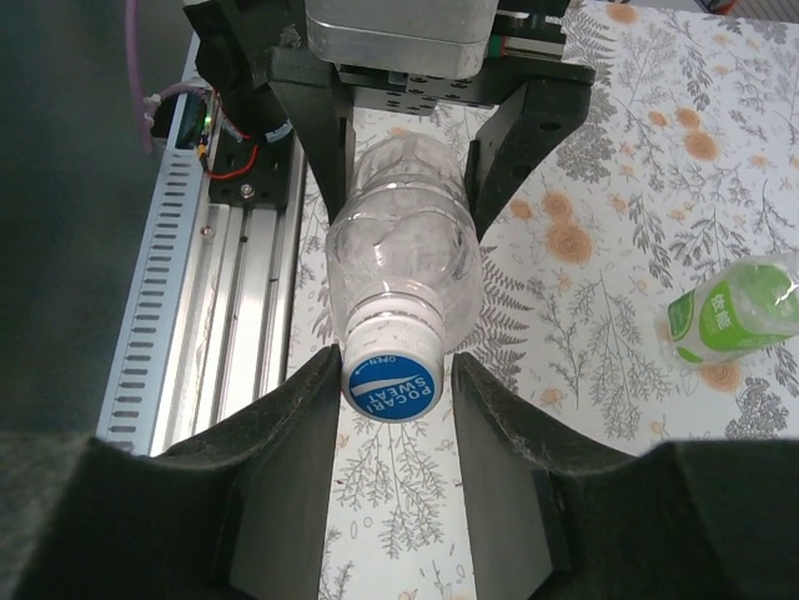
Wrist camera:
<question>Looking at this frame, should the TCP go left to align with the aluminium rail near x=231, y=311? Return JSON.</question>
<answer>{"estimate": true}</answer>
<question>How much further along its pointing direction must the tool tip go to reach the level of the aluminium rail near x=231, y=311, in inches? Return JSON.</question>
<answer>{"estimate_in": 6.8}</answer>
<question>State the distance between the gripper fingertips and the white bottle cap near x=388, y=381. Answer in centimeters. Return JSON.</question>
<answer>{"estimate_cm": 1.0}</answer>
